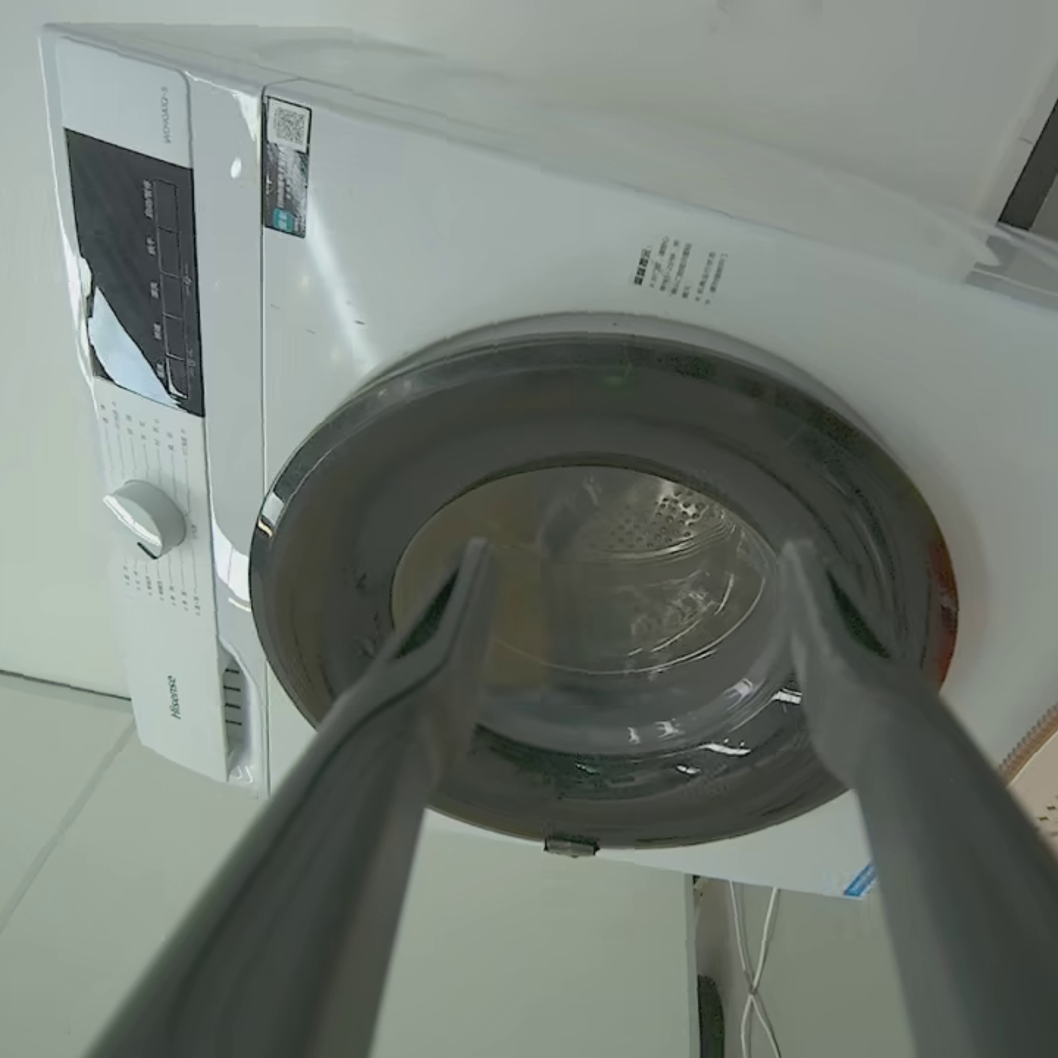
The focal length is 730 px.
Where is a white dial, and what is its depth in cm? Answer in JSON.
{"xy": [147, 516], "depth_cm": 50.3}
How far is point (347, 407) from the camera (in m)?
0.404
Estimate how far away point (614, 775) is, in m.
0.642
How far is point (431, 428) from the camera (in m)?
0.412
